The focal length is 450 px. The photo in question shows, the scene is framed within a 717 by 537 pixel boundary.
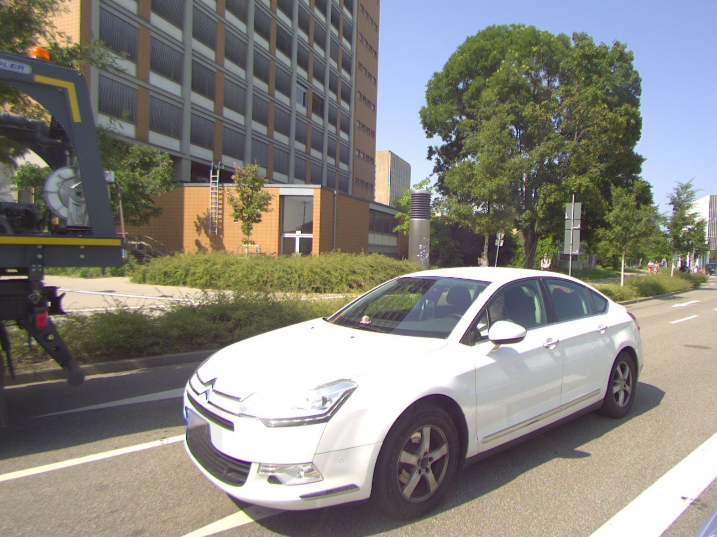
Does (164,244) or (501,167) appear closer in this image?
(501,167)

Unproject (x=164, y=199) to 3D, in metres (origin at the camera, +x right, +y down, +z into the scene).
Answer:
(-11.67, -4.00, 27.98)

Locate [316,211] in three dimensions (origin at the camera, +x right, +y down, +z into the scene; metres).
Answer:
(-2.26, -3.05, 25.08)

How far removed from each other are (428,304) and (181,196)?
25.7 m

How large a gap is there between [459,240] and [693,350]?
37.2 metres

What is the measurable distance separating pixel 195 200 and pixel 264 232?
4.92m

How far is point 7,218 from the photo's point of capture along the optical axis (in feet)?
17.8

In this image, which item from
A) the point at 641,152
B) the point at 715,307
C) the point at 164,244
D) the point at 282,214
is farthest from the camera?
the point at 641,152

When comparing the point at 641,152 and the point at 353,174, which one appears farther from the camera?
the point at 353,174

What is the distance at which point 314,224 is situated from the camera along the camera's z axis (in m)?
25.1

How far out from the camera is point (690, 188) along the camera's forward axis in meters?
28.1

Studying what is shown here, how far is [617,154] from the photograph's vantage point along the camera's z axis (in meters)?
29.1

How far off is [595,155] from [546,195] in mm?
5753

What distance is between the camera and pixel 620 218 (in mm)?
20097

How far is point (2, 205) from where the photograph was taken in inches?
211

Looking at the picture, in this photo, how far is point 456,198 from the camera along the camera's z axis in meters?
12.9

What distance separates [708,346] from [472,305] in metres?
7.49

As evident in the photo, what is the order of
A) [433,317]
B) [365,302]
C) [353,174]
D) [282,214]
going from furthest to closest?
[353,174] > [282,214] > [433,317] > [365,302]

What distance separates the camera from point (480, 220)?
12.7 m

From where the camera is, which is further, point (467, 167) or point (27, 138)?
point (467, 167)

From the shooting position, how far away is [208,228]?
89.1 feet

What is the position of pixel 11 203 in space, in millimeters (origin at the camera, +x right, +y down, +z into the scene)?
(-4015, -734, 5466)

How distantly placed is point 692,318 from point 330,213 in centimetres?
1806
